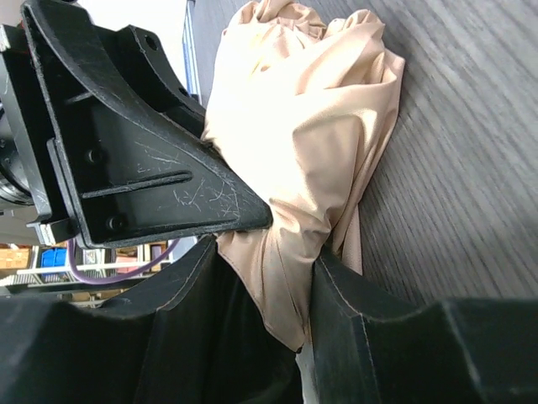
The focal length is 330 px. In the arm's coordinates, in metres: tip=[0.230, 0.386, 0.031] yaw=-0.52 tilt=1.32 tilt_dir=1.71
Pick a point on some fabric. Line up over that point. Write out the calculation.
Fabric: pixel (301, 115)
Spot straight below the gripper: (264, 241)
Error right in the image ~ 0.050 m
Error up in the image ~ 0.044 m
Image right, in the arm's axes = (cos(yaw), sin(yaw)) = (cos(-0.52), sin(-0.52)) = (0.868, -0.497)
Image up, in the arm's axes = (-sin(yaw), cos(yaw)) = (0.497, 0.868)
Move = error right * image right + error up * image up = 0.050 * (0.868, -0.497) + 0.044 * (0.497, 0.868) = (0.065, 0.013) m
Goal = tip + move = (0.230, 0.386) + (0.065, 0.013) = (0.295, 0.399) m
Distance to move = sqrt(0.065**2 + 0.013**2) = 0.066 m
Lined up before the move (within 0.02 m)? 0.066 >= 0.02, so no
